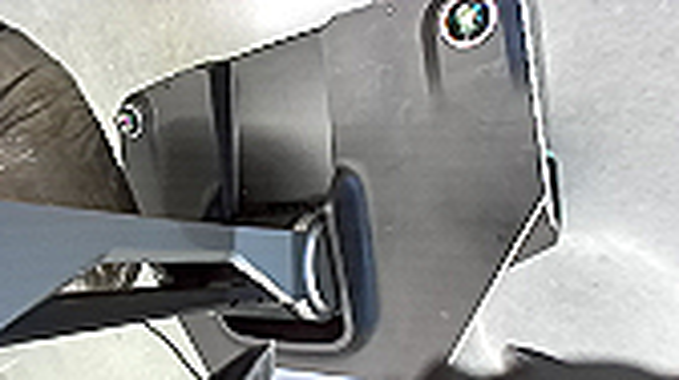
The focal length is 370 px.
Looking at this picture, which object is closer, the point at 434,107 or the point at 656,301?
the point at 434,107

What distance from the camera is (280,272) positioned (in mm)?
370

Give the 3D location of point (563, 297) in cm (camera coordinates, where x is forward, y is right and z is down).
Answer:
(64.0, 39.6, 18.9)

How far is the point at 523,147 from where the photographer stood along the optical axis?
368 millimetres

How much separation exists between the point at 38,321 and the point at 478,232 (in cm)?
36.6

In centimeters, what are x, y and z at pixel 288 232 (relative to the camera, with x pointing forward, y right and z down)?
(38.1, -5.1, 4.4)

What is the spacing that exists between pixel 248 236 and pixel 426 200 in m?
0.197

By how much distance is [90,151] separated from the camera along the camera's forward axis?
0.378 m

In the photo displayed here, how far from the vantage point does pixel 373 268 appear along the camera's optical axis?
1.406 ft

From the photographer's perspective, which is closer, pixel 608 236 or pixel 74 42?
pixel 608 236

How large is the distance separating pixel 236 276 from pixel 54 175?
0.662 feet

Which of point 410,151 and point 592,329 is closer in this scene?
point 410,151

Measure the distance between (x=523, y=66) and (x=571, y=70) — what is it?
0.948 feet

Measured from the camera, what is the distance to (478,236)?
388mm

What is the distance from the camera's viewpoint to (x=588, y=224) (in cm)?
60.7

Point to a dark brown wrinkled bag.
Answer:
(50, 123)

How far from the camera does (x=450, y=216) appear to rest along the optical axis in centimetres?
39.9

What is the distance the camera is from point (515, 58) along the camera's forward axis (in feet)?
1.198
